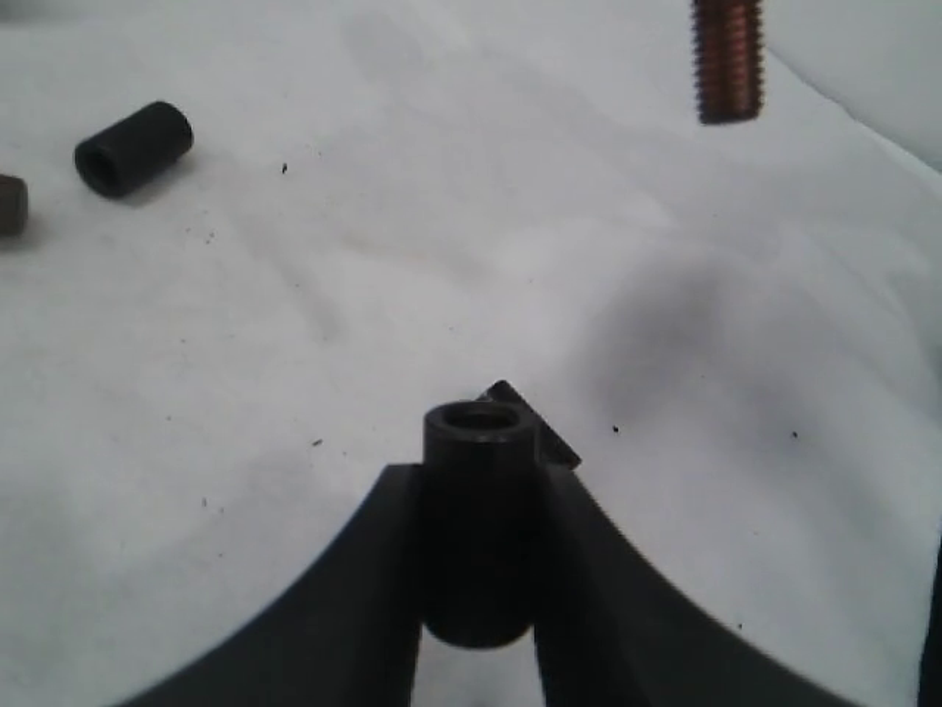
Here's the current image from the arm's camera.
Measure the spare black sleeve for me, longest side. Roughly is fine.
4 cm
